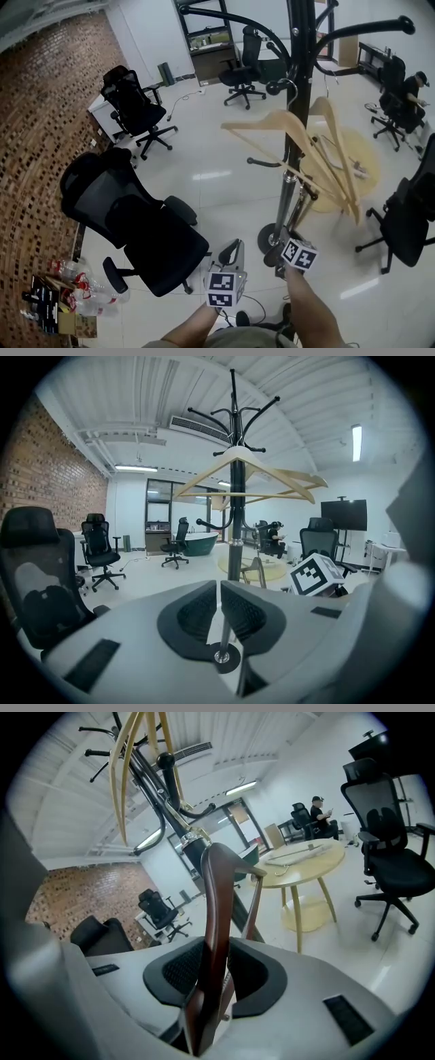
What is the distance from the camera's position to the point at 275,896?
8.767 ft

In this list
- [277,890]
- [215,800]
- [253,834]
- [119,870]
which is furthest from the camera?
[253,834]

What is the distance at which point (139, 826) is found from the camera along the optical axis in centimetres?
406.1

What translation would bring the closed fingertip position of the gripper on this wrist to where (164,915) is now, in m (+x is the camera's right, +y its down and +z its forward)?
(-1.831, 1.019, 3.545)

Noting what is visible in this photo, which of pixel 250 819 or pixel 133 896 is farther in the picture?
pixel 250 819

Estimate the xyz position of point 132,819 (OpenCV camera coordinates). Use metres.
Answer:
(-3.204, -2.692, 3.024)

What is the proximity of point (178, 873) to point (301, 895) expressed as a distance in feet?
21.232

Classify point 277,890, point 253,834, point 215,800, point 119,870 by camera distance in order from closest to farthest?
point 277,890 < point 119,870 < point 215,800 < point 253,834

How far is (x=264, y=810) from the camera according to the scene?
232.15 inches

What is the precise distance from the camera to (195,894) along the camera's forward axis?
276.39 inches

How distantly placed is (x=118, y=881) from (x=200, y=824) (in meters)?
6.016

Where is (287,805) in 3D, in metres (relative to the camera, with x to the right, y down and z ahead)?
(4.552, -5.018, 4.566)

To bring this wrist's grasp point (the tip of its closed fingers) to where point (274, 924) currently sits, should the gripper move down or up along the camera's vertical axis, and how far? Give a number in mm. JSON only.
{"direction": "down", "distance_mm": 739}

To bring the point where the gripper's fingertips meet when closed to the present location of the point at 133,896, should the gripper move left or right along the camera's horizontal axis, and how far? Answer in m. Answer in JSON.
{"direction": "left", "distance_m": 3.892}

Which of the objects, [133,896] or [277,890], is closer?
[277,890]

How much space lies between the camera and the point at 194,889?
6.949m

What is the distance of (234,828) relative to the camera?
6.708 meters

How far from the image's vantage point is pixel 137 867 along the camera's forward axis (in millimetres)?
5623

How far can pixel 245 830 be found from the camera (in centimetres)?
676.5

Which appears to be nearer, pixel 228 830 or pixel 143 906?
pixel 143 906

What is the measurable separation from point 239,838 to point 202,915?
5848 millimetres

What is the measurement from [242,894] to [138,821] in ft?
18.373

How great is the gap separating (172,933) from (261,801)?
941.1 cm

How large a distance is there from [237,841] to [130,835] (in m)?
6.552

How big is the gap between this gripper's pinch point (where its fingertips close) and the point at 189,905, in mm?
6462

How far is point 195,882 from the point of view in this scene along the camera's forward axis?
5705 mm

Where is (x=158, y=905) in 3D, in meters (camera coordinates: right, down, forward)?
(-2.069, 0.686, 3.638)
